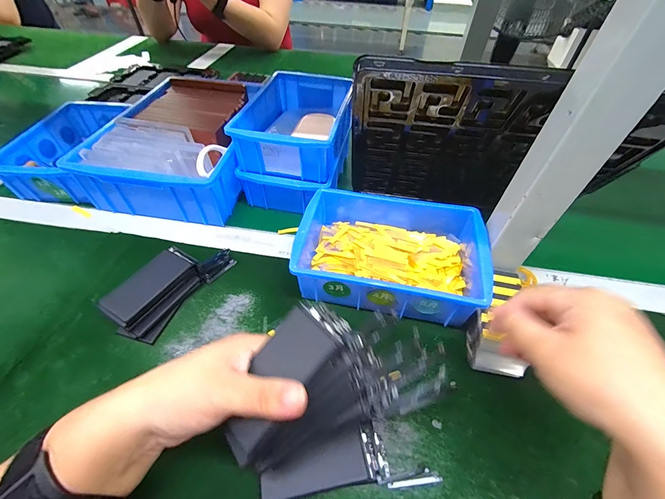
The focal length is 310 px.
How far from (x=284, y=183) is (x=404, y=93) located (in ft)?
0.605

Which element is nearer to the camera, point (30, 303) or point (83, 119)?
point (30, 303)

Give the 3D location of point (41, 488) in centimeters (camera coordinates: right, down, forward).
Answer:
(-15.6, 12.9, 16.4)

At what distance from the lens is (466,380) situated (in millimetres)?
295

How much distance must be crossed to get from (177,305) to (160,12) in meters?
0.930

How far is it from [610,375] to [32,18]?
6.429ft

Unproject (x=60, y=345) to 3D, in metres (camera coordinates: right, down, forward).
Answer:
(-0.278, 0.098, 0.312)

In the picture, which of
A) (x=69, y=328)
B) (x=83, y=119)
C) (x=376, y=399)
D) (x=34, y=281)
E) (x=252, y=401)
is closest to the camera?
(x=252, y=401)

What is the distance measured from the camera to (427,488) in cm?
24.1

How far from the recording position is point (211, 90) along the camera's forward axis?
530 mm

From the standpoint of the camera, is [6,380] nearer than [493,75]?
No

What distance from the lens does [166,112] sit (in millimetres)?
501

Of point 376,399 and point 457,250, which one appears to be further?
point 457,250

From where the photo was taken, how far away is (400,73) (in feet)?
0.829

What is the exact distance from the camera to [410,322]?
33.6 cm

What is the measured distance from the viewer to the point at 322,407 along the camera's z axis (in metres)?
0.200

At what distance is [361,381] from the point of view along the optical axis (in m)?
0.204

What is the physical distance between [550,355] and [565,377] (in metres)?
0.013

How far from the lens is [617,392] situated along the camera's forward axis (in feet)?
0.495

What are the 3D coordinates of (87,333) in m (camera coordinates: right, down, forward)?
(-0.256, 0.088, 0.319)

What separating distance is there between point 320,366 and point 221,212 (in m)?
0.299

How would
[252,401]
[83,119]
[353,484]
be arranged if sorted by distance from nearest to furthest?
[252,401], [353,484], [83,119]
